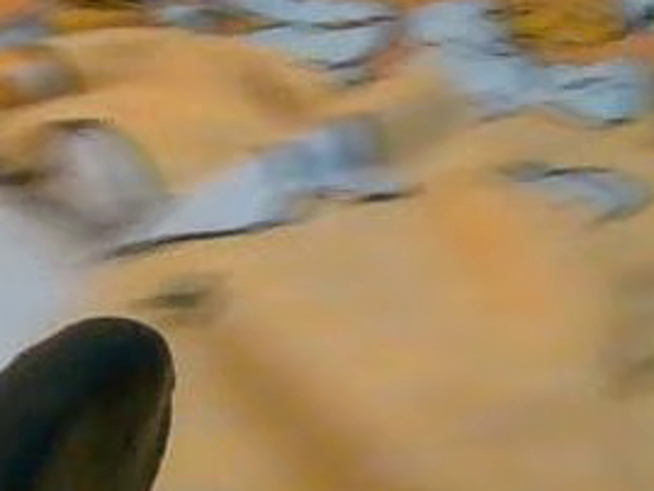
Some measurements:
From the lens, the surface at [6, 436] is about eight centimetres away.
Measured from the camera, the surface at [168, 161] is forty-six centimetres away.
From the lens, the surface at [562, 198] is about fifty centimetres away.
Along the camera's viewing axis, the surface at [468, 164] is forty-six centimetres out.
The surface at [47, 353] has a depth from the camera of nine centimetres.
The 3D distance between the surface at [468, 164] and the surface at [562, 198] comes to seven centimetres.
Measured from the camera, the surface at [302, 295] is thirty-six centimetres away.
